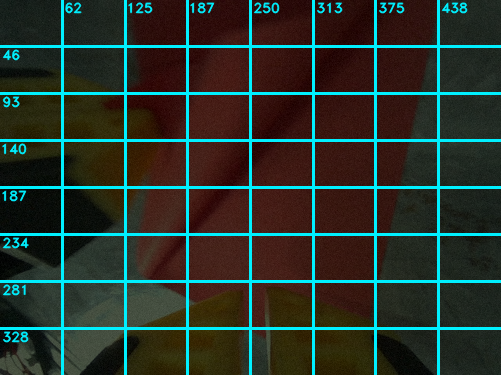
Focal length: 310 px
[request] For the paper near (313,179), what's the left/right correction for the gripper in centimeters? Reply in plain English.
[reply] The horizontal offset in the image from the tool tip to the paper near (313,179) is 1.7 centimeters to the right.
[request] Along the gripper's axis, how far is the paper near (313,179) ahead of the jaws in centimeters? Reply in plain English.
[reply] The axial distance from the jaws to the paper near (313,179) is 1.3 centimeters.
